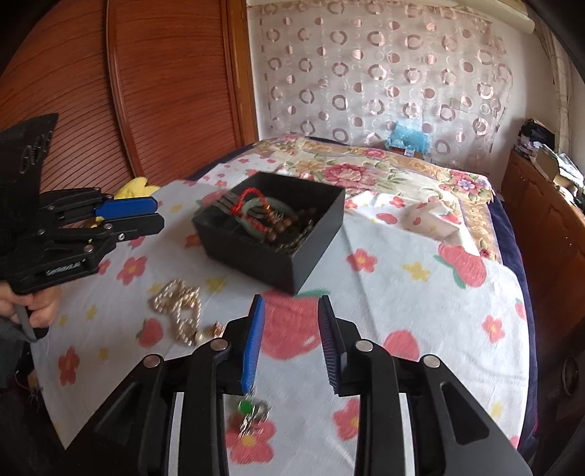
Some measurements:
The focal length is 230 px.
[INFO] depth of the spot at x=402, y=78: 127.7 cm
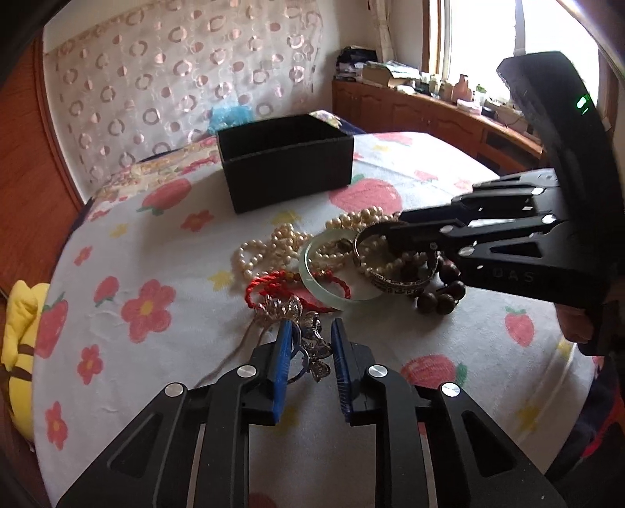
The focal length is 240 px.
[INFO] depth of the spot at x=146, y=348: 13.0 cm
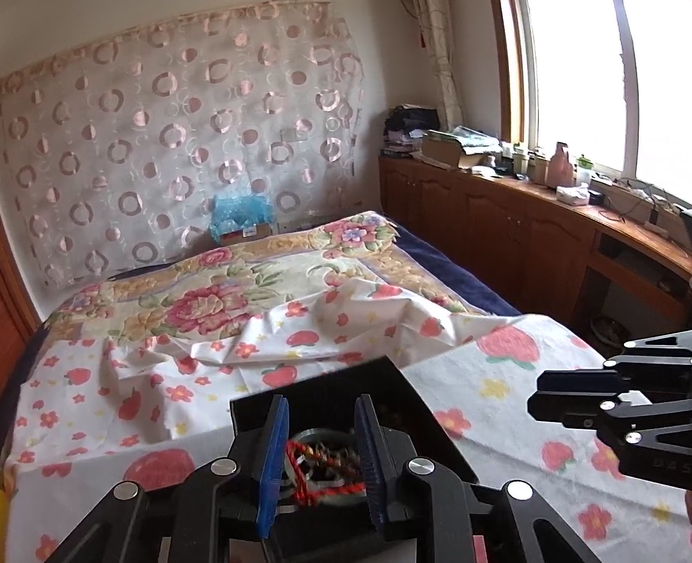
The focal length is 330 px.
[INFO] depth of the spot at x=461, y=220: 164.4 cm
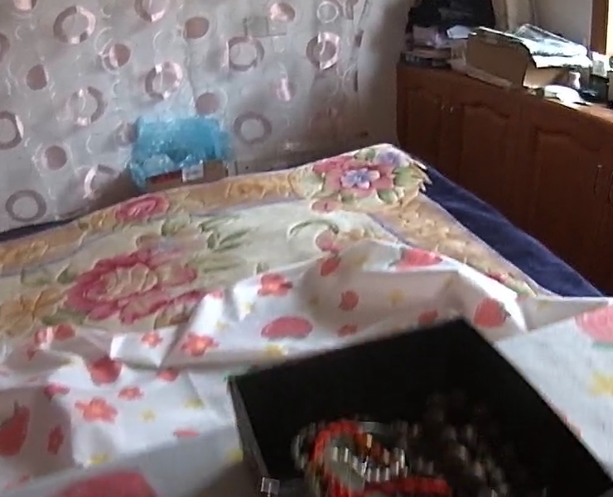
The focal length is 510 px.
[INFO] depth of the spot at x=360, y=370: 23.9 cm
